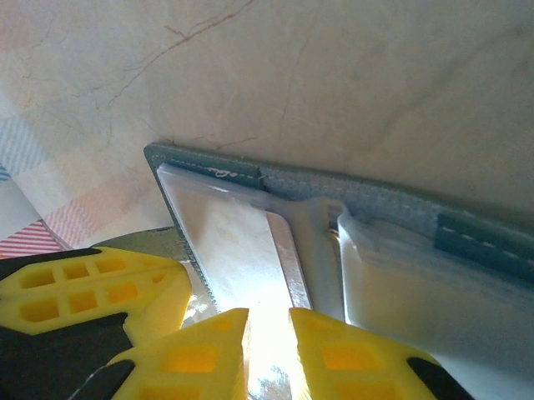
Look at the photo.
Q: Which way does the silvery reflective card at column 225, row 242 have to go in the picture to reach the holder at column 217, row 171? Up or down?
A: up
Q: Is the holder at column 217, row 171 right or left of the gripper's fingertips from this viewpoint?
A: left
Q: In the camera view, which horizontal direction from the gripper is the silvery reflective card at column 225, row 242 in?
A: left
